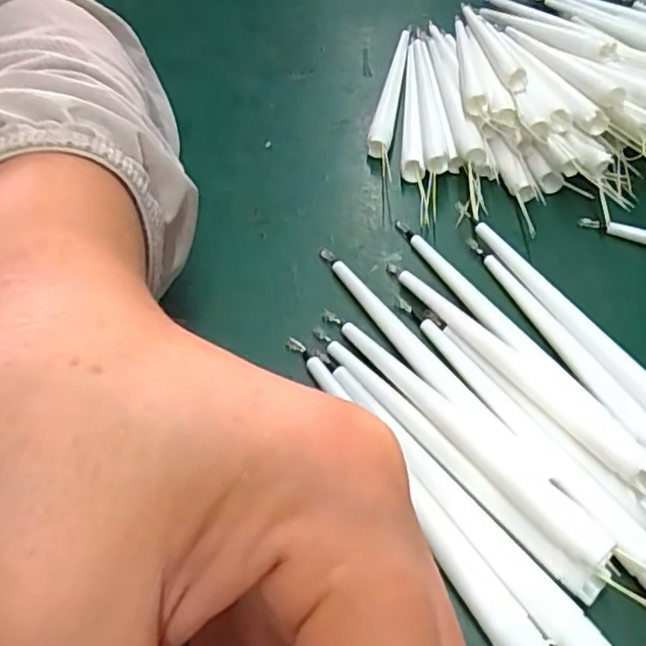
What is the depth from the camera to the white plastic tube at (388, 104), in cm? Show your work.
Edge pixels: (407, 30), (374, 159)
Actual size across the view ≈ 7.1 cm
Size in pixels = sqrt((407 - 374)^2 + (159 - 30)^2) = 133 px
Focal length ≈ 630 px
Depth = focal length * actual size / size in pixels = 630 * 7.1 / 133 = 33.6 cm
